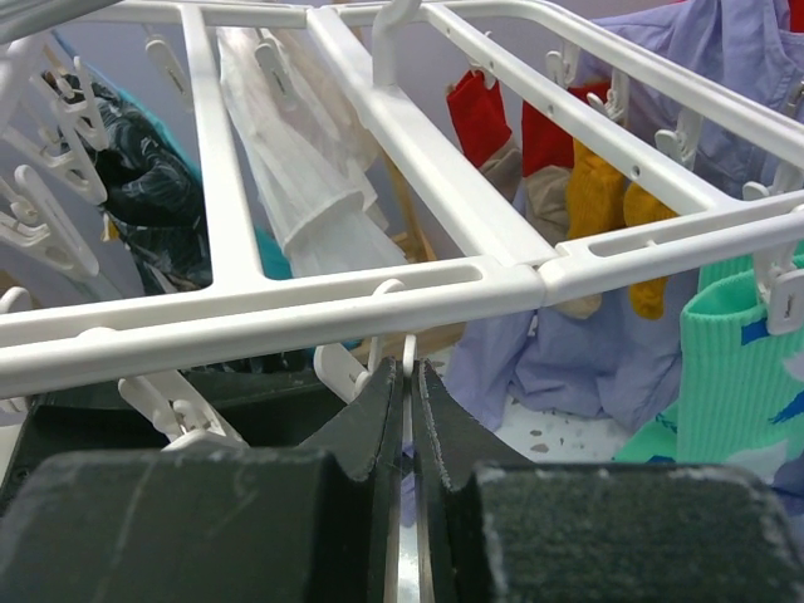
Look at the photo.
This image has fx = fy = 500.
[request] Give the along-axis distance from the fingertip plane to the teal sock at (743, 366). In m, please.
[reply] 0.060 meters
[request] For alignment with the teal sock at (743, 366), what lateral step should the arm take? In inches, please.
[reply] 6.9 inches to the right
